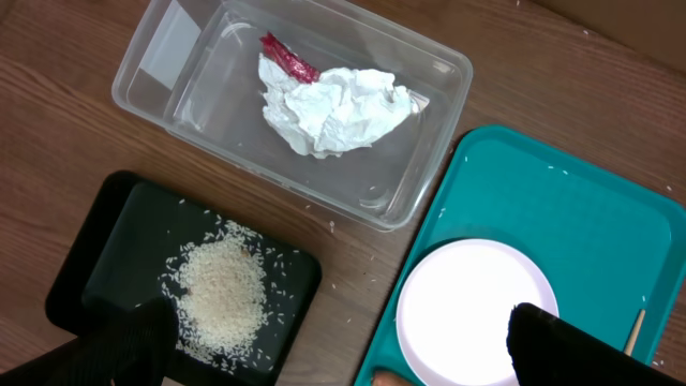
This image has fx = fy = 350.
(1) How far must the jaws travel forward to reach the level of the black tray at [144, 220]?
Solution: It's 29.4 cm.
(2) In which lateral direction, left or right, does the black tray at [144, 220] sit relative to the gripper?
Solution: Looks like left.
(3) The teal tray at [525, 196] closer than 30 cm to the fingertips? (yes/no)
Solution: No
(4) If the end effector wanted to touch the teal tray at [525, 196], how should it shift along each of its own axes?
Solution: The hand-frame displacement from the fingertips to the teal tray at [525, 196] is 22.3 cm to the right, 11.8 cm down and 31.1 cm forward.
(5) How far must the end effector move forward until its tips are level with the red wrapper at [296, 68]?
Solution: That'd be 34.3 cm.
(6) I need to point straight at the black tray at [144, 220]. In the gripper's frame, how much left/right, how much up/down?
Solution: Move 24.5 cm to the left and 14.3 cm down.
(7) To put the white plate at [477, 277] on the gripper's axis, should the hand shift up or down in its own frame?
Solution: You'd move down.
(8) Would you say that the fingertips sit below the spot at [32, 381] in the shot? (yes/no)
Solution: No.
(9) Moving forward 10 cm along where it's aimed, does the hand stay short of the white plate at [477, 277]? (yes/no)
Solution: Yes
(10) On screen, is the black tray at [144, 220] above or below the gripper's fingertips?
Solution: In the shot, the black tray at [144, 220] is above the gripper's fingertips.
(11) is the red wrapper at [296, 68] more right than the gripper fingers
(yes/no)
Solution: No
